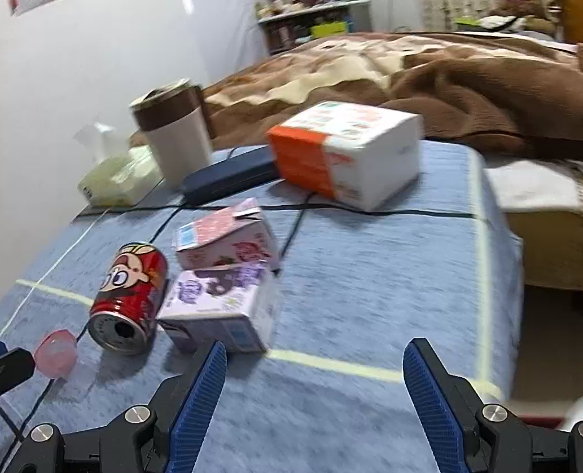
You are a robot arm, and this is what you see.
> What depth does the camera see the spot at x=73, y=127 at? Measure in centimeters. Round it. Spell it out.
one hundred twenty-one centimetres
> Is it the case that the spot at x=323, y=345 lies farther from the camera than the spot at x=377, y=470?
yes
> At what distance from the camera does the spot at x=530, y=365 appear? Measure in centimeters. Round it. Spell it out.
fifty-seven centimetres
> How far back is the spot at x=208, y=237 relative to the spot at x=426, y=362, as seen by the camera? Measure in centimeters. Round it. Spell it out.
fifteen centimetres
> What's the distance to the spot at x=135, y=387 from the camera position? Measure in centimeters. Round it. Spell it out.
twenty-one centimetres
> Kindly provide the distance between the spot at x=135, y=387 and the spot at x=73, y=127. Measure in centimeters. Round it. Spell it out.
one hundred forty-one centimetres
